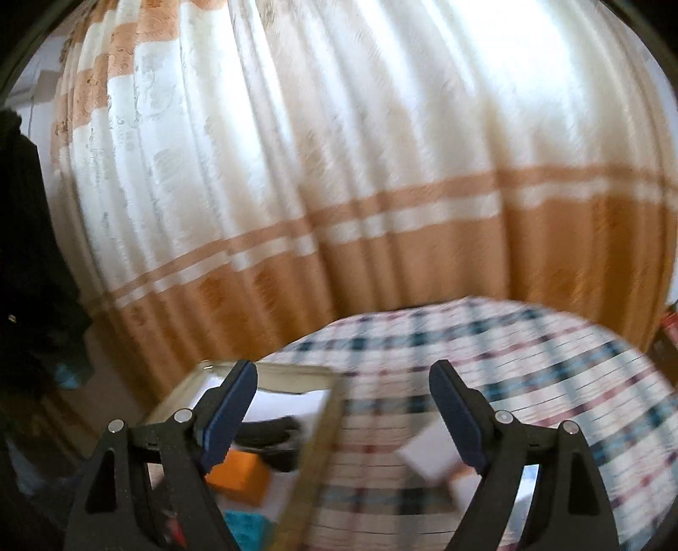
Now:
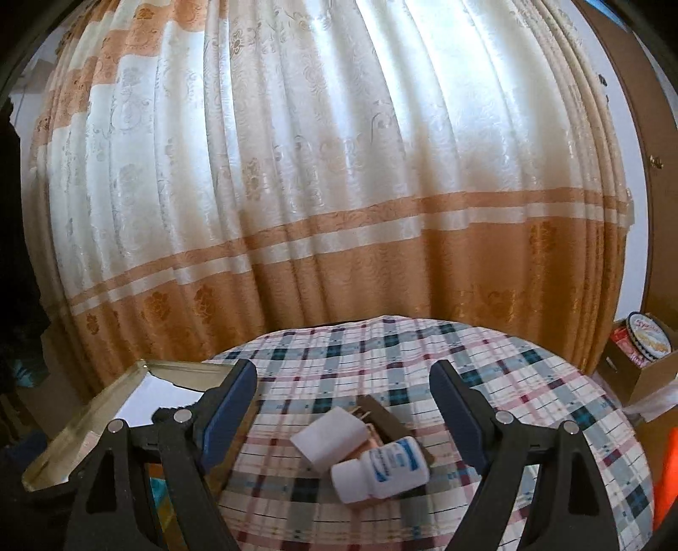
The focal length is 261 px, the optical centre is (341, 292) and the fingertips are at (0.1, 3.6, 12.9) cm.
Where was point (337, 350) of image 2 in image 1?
[421, 338]
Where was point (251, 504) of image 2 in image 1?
[350, 521]
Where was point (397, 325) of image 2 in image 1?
[481, 309]
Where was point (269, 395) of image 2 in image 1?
[355, 393]
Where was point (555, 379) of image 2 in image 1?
[632, 375]
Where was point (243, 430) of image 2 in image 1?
[327, 436]
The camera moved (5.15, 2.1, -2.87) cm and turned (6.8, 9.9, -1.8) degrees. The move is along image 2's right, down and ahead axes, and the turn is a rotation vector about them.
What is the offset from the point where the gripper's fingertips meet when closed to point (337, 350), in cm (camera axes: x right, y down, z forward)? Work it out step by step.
Same point in image 1: (421, 338)
Lens distortion: too large to triangulate
Estimated depth: about 36.1 cm
Right of the camera: about -0.7 cm
Down from the camera: about 8.2 cm
Offset = (right, down, depth) - fingertips = (-0.7, 8.2, 36.1) - (0.1, 3.6, 12.9) = (-0.8, 4.6, 23.2) cm
Would closing now pinch that exact spot? no
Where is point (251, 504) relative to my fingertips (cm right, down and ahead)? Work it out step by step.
Same point in image 1: (350, 521)
Lens distortion: too large to triangulate
Estimated depth: about 14.8 cm
Right of the camera: about -7.3 cm
Down from the camera: about 17.1 cm
Offset = (right, down, depth) - fingertips = (-7.3, 17.1, 14.8) - (0.1, 3.6, 12.9) = (-7.4, 13.5, 1.9) cm
Would closing now pinch that exact spot? no
